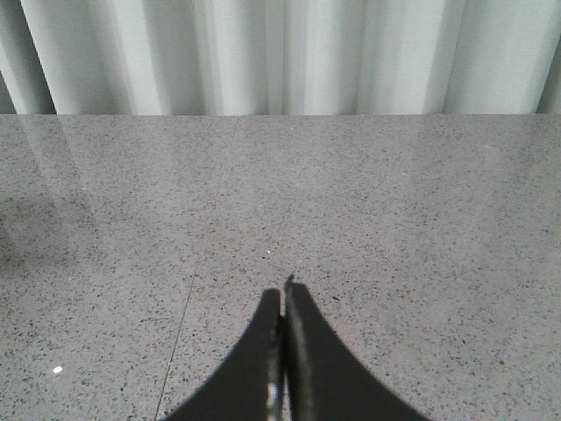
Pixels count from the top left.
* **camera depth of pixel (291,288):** 0.112 metres
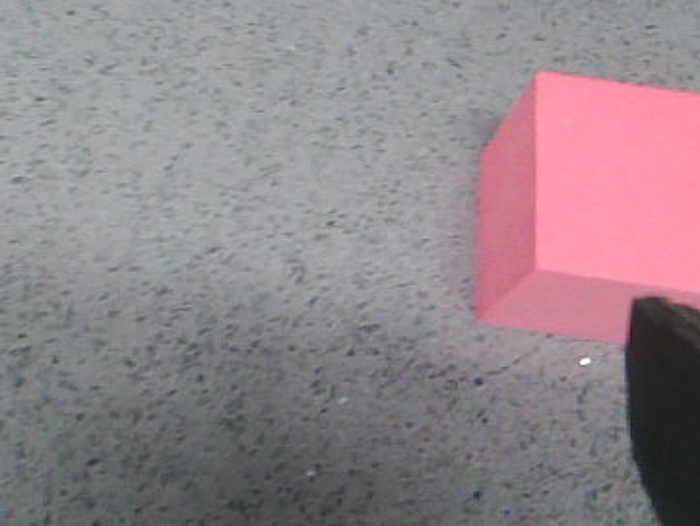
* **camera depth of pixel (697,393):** 0.096 metres
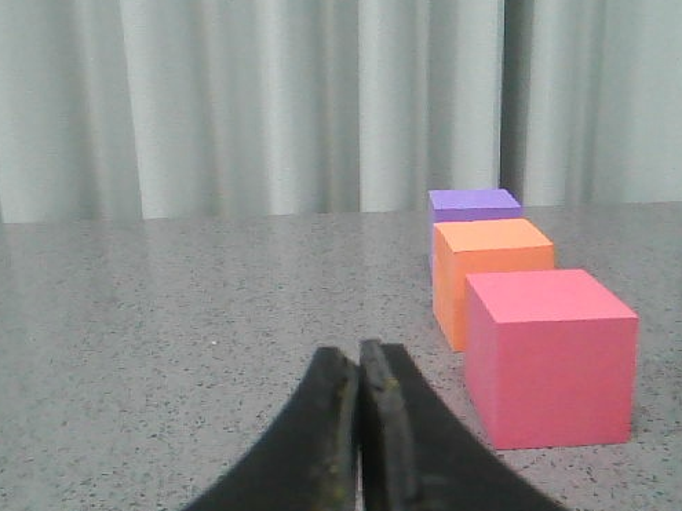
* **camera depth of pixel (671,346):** 0.388 metres
